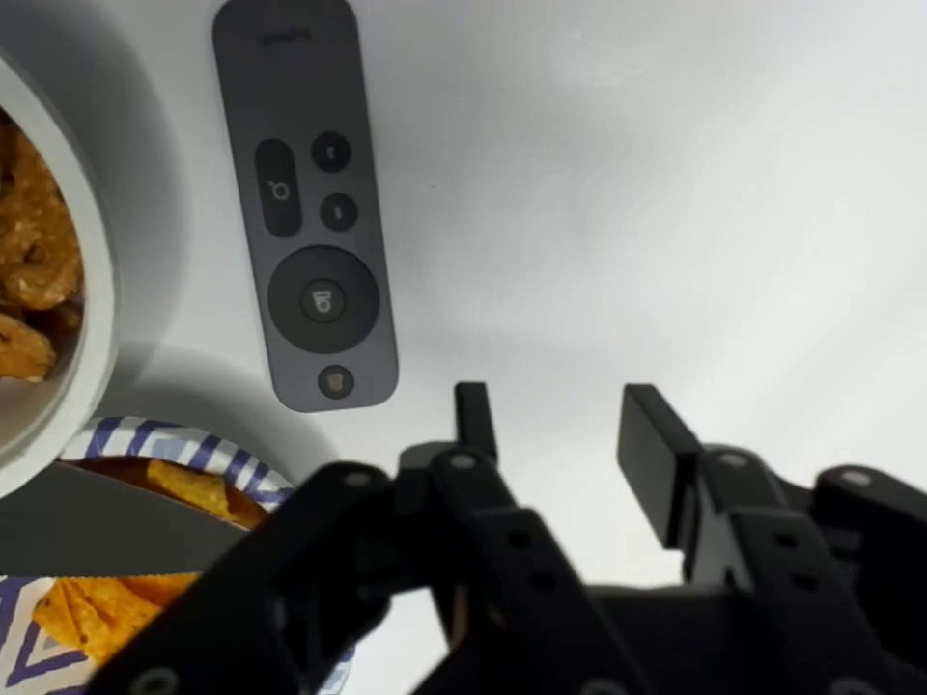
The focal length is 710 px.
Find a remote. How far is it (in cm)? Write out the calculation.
Position in the image: (306, 212)
Endpoints: (242, 210), (378, 193)
Span in pixels = √((378 − 242)² + (210 − 193)²) = 137 px
Real span ≈ 4.7 cm
Distance from the camera = focal length × real span ÷ span in pixels = 710 × 4.7 ÷ 137 = 24.4 cm
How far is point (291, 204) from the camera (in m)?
0.242
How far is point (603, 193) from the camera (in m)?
0.247
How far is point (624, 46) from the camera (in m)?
0.233
